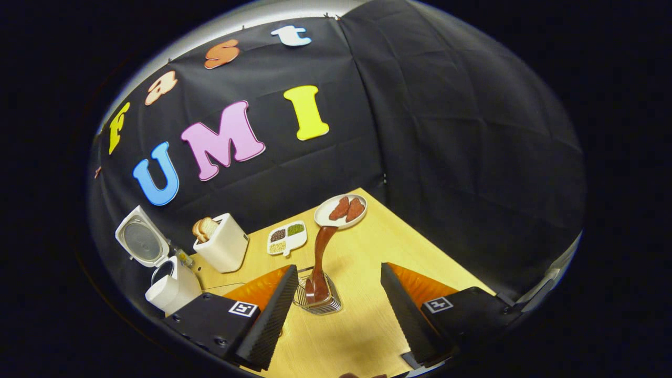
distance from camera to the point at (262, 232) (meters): 0.65
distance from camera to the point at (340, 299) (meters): 0.29
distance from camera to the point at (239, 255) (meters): 0.50
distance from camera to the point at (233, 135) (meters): 0.60
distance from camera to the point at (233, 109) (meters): 0.56
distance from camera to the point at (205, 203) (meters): 0.63
